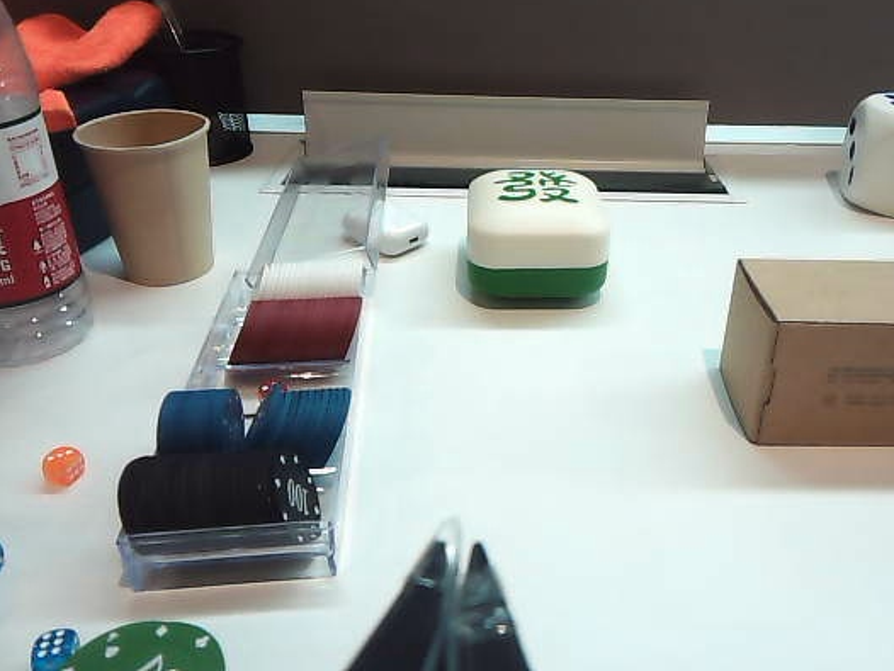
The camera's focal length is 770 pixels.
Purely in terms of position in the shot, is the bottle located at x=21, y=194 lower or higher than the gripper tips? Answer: higher
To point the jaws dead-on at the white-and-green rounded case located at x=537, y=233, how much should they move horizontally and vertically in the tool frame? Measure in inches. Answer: right by 0.4 inches and down by 4.8 inches
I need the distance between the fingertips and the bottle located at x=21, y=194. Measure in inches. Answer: 14.7 inches
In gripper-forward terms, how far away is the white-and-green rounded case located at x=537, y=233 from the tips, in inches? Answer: 13.2 inches
